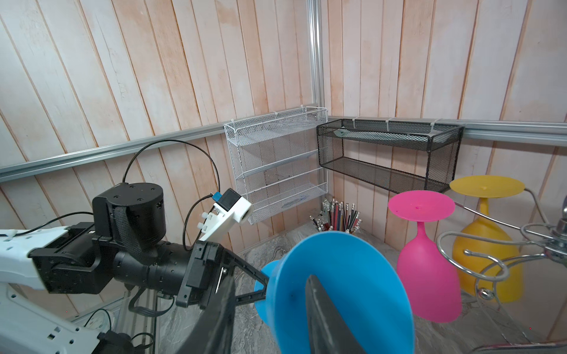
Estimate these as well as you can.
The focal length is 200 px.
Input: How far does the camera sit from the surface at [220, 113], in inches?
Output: 25.7 in.
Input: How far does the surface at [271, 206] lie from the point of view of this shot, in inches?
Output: 27.0 in.
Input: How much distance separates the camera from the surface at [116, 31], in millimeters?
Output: 504 mm.
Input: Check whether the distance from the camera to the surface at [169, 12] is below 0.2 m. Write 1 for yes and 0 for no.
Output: 0
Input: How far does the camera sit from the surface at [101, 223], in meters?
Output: 0.232 m.
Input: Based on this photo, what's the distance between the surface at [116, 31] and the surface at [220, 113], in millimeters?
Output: 312 mm.
